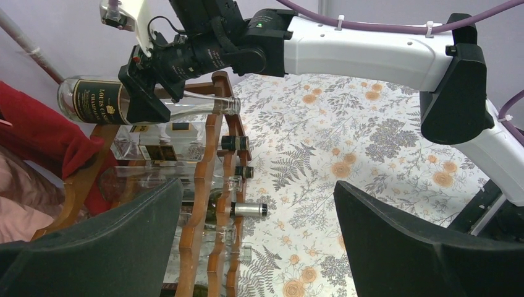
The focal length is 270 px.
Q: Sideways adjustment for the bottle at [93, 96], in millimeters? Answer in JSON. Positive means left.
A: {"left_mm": 274}
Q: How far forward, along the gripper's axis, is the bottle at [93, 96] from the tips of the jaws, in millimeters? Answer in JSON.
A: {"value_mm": 261}
